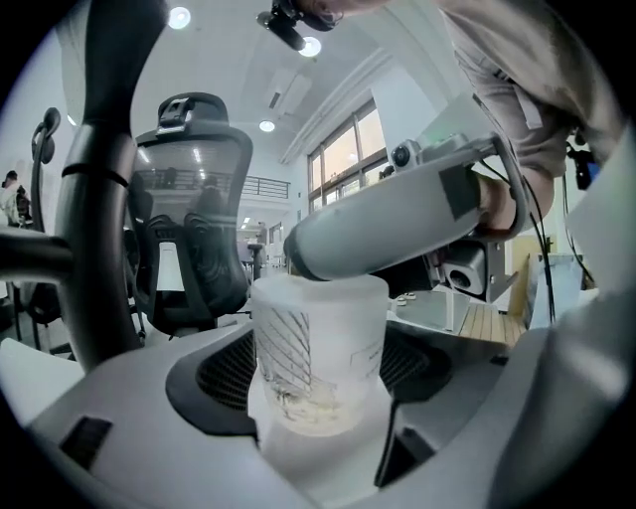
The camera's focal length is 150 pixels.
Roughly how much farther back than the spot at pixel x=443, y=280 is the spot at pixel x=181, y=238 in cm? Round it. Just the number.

25

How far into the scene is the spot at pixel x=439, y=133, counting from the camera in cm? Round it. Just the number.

7

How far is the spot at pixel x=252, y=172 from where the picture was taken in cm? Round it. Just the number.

473

